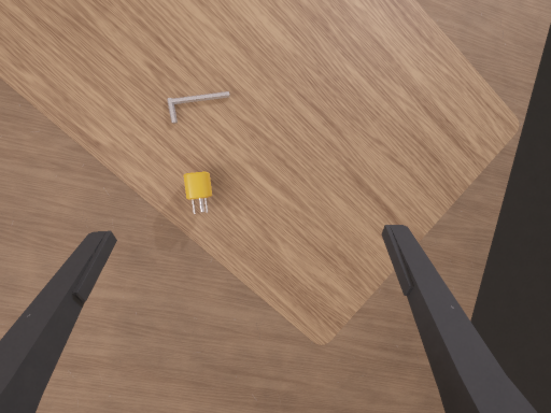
### Which sits further from the lens, the plug seen at (198, 188) or the surface at (281, 342)?
surface at (281, 342)

### How much distance separates the camera from the hex key seen at (192, 99)? In cm, please. A rough figure will do.
29

### Could you estimate how far the surface at (354, 146) is from the camera? In cm, please. A rough figure will do.
32

### Camera-to-surface at (372, 394) range? In cm, please. A rough figure will do.
35

### Find the distance between the surface at (436, 43) and the camera. In cm, please. A rough figure will do.
32

### Say the depth of the surface at (522, 84). In cm, please. A rough figure will do.
34

### 50 cm — is the surface at (482, 246) closer than that to the camera? Reply YES or NO.
YES.

